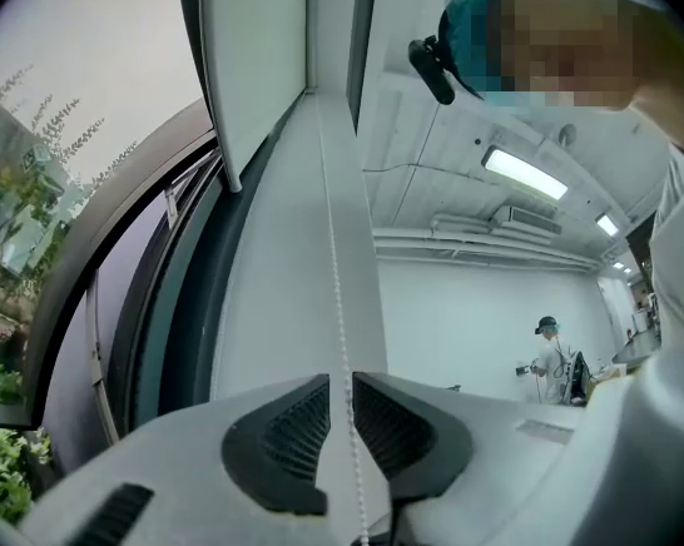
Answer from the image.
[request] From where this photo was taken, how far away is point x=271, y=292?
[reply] 25.4 cm
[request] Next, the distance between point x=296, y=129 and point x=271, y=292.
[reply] 54.4 cm
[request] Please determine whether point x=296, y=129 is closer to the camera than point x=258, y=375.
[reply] No
